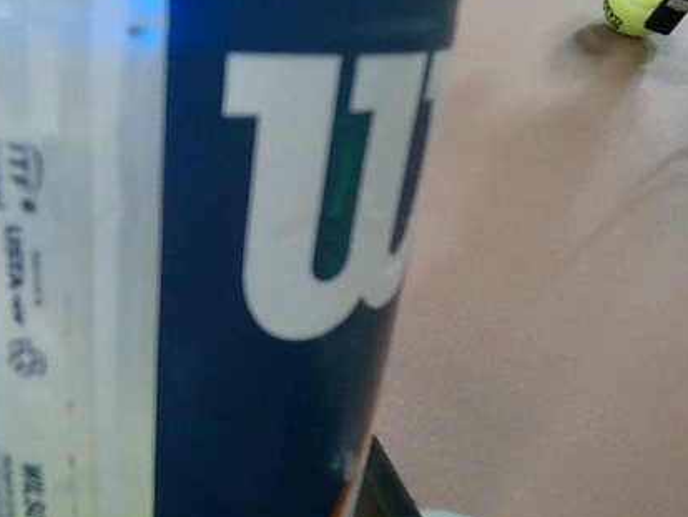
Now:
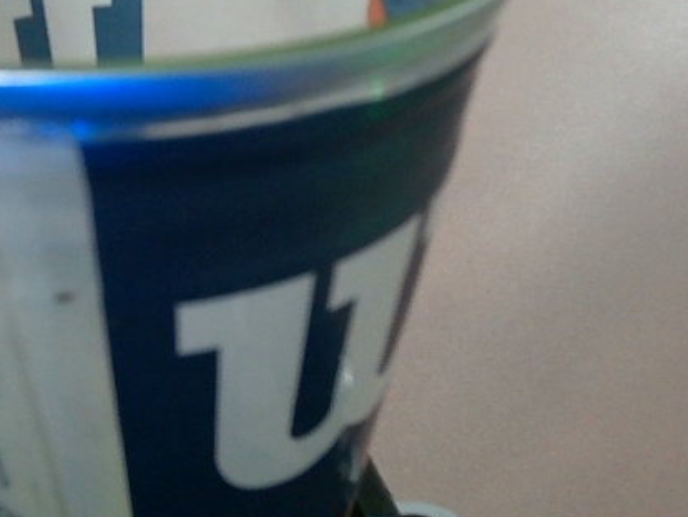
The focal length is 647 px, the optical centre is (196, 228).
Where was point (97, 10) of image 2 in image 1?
hidden
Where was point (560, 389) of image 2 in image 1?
[591, 475]
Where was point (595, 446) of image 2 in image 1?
out of view
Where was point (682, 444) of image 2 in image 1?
out of view
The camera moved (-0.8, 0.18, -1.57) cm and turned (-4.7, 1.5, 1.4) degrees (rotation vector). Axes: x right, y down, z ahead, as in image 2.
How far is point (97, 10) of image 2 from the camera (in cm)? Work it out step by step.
Match in image 1: hidden, so can't triangulate
Depth ~ 15.0 cm
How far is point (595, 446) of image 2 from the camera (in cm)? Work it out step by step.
Match in image 1: out of view, so can't triangulate
Depth ~ 25.8 cm
